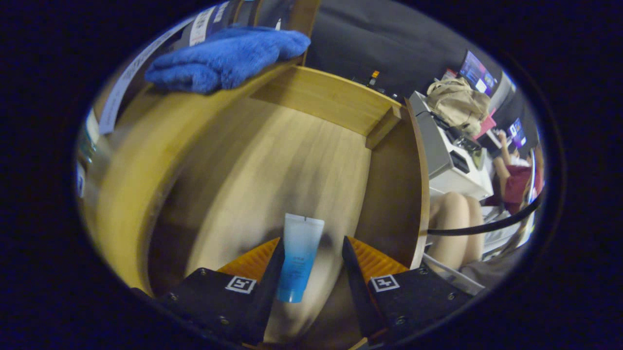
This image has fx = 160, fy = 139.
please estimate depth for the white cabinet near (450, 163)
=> I'd estimate 31.1 centimeters.
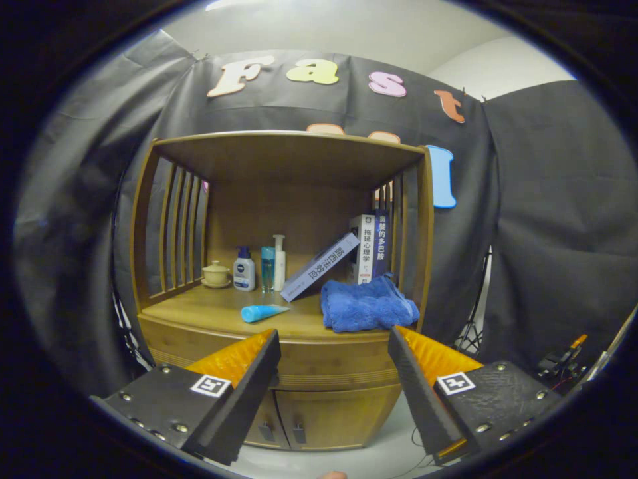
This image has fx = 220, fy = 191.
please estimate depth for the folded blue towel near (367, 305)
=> I'd estimate 35.1 centimeters.
